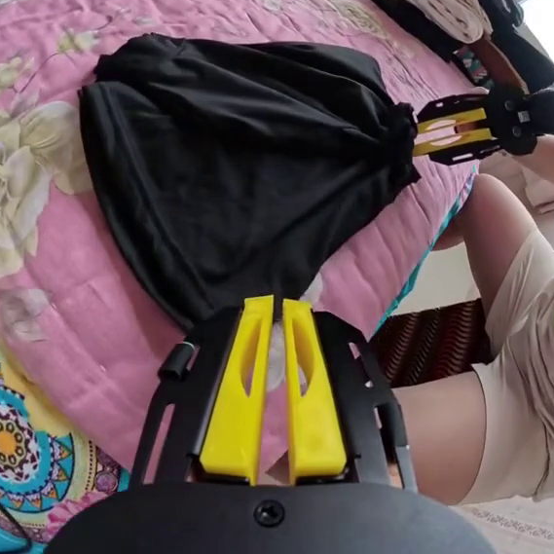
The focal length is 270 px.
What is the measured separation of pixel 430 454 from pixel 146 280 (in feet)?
1.24

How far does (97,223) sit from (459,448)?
461mm

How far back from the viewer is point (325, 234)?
0.835ft

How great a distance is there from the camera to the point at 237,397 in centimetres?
7.5

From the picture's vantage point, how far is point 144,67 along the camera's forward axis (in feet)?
0.62

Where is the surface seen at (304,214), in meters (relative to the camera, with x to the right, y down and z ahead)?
(0.025, -0.057, 0.247)

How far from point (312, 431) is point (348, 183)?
0.843 ft

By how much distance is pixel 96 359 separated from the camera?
15.7 cm

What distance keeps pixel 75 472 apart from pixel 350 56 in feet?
1.60

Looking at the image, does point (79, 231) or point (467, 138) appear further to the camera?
point (467, 138)

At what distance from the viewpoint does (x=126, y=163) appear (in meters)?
0.18

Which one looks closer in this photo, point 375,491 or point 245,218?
point 375,491

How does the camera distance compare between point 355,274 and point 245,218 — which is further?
point 355,274

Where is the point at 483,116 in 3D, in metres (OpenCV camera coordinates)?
(0.256, -0.207, 0.251)

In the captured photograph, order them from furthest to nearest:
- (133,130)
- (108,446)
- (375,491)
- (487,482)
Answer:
(487,482) → (133,130) → (108,446) → (375,491)

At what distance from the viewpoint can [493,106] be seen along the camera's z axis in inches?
9.41

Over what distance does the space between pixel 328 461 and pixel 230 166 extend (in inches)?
8.52

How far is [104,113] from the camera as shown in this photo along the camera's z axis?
17.6 cm

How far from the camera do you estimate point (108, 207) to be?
0.578ft

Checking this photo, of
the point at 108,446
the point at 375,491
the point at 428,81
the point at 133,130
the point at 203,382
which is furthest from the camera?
the point at 428,81

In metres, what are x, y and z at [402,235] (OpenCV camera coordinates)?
(0.160, -0.056, 0.328)

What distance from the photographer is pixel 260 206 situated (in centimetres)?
23.0
